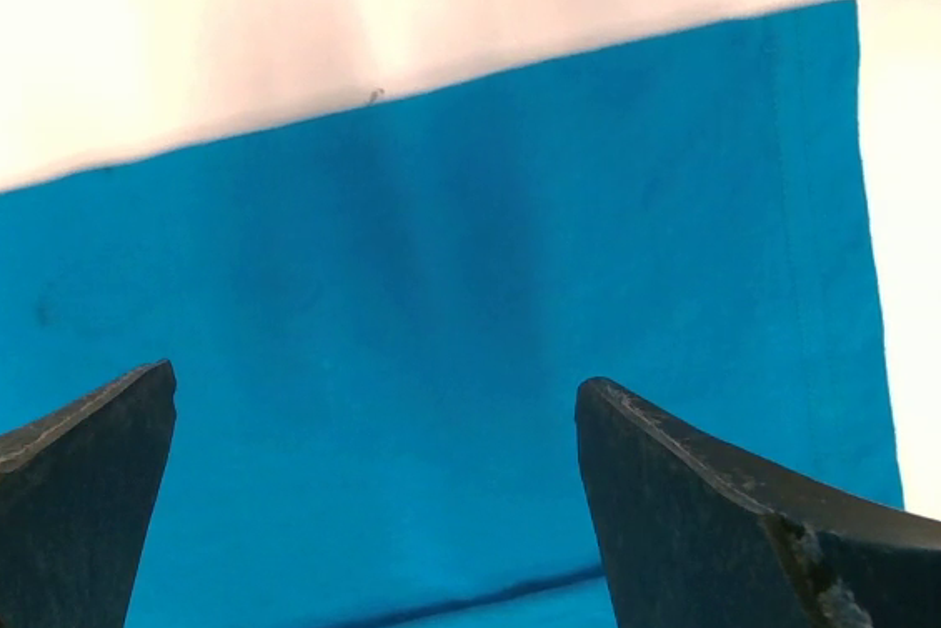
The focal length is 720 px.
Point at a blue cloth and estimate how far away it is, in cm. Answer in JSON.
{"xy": [393, 264], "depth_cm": 21.5}
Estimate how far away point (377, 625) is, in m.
0.238
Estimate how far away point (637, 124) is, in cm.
19.7
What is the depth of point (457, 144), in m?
0.206
